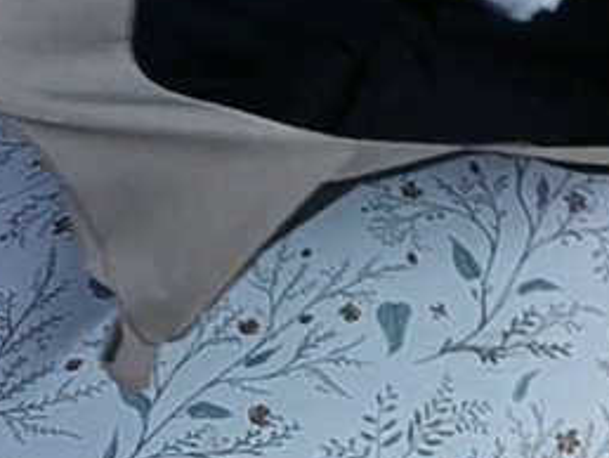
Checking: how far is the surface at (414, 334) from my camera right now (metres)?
From the viewpoint of this photo, the surface at (414, 334) is 0.433 meters away.

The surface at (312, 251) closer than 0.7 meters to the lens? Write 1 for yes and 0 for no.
1

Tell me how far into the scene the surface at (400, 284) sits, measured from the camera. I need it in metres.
From the lens, the surface at (400, 284) is about 0.453 meters away.

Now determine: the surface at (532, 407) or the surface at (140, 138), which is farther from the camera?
Of the surface at (532, 407) and the surface at (140, 138), the one with the larger depth is the surface at (532, 407).

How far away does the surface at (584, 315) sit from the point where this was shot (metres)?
The distance from the camera to the surface at (584, 315) is 0.441 meters.

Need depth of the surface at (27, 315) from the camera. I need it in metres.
Looking through the camera, the surface at (27, 315) is about 0.437 meters away.

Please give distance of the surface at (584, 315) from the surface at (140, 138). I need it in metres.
Straight-line distance, the surface at (584, 315) to the surface at (140, 138): 0.298 meters.

